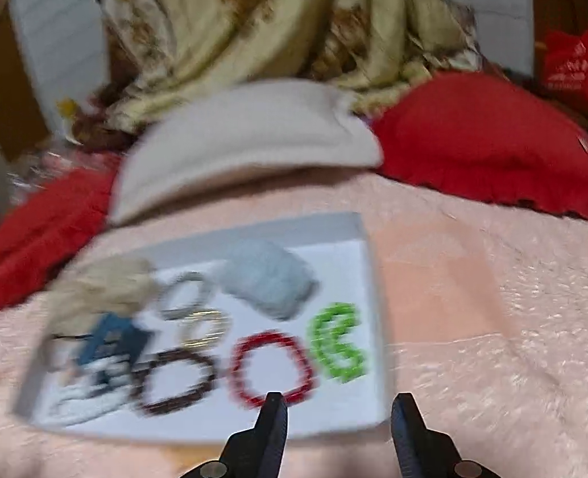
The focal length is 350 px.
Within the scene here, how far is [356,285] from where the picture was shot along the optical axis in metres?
0.287

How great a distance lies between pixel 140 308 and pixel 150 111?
674mm

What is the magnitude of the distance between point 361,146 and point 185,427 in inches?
13.38

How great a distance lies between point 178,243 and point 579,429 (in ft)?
1.288

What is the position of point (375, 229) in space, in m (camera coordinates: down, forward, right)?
(-0.011, 0.335, 0.078)

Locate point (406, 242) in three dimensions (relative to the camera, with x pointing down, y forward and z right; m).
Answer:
(0.001, 0.311, 0.102)

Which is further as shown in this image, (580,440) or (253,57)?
(253,57)

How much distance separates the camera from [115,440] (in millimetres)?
214

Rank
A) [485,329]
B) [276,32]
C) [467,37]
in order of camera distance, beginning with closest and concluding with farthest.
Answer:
[485,329] → [276,32] → [467,37]

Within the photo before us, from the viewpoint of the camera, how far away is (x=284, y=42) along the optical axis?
0.754 m

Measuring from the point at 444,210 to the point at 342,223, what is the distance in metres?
0.114

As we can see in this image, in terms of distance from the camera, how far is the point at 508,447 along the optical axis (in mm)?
151

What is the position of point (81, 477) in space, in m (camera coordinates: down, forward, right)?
(0.171, 0.190, -0.177)

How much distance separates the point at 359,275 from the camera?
0.296m

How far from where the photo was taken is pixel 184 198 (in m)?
0.464

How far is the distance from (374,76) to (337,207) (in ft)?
2.150

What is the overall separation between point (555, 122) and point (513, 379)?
346 millimetres

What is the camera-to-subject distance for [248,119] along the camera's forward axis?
435mm

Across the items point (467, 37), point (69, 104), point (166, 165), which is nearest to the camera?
point (166, 165)

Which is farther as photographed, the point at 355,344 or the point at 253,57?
the point at 253,57

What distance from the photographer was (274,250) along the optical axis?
0.962 feet

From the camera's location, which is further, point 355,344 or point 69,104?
point 69,104

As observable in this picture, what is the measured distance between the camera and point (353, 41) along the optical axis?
2.673 ft
